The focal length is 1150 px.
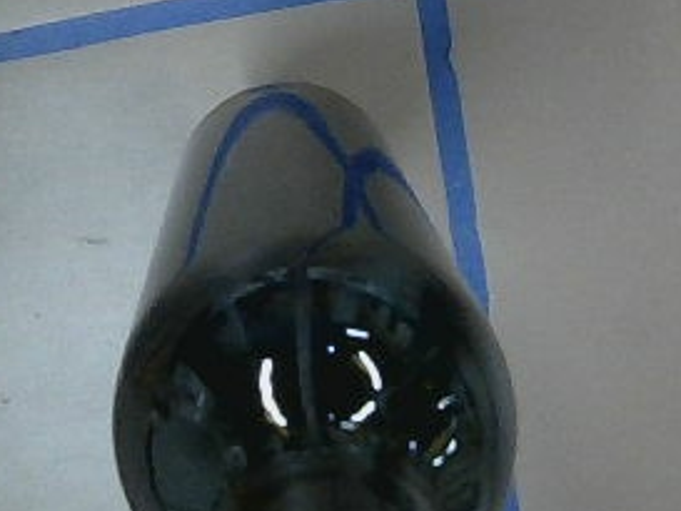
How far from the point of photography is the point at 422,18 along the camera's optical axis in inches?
15.28

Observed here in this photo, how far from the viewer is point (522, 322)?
0.41 metres

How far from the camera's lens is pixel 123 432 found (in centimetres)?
19.9

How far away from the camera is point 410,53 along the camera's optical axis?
15.39 inches

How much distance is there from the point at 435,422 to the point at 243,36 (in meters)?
0.23

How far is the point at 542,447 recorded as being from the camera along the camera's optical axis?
0.43 meters

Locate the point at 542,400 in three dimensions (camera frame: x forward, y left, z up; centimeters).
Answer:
(42.3, -7.2, -5.2)

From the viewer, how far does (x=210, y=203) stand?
242 mm

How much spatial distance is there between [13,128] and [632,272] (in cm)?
22.2

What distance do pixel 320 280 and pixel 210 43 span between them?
0.717ft

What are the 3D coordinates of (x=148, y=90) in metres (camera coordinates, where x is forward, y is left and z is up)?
(0.392, 0.066, 0.057)

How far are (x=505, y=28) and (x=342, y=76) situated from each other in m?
0.06

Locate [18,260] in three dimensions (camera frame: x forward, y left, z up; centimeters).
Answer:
(40.6, 11.5, -0.2)

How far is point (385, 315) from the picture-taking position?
0.19 meters

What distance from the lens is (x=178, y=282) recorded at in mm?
201

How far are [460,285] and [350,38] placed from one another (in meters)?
0.20

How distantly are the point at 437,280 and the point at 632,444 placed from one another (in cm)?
25.5

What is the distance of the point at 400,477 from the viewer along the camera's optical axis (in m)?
0.17
